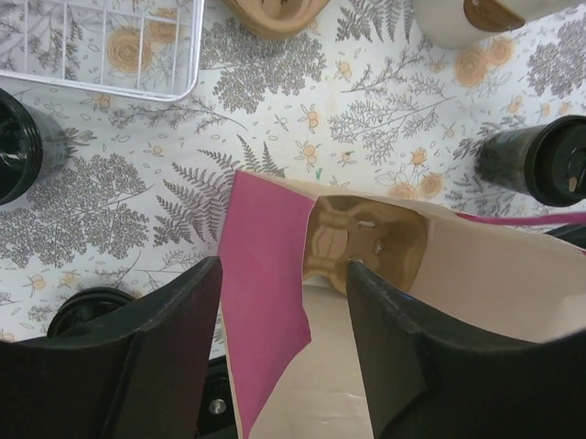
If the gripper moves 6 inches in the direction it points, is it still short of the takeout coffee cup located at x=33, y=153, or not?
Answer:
no
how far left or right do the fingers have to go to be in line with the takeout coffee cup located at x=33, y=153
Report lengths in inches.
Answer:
left: 6.8
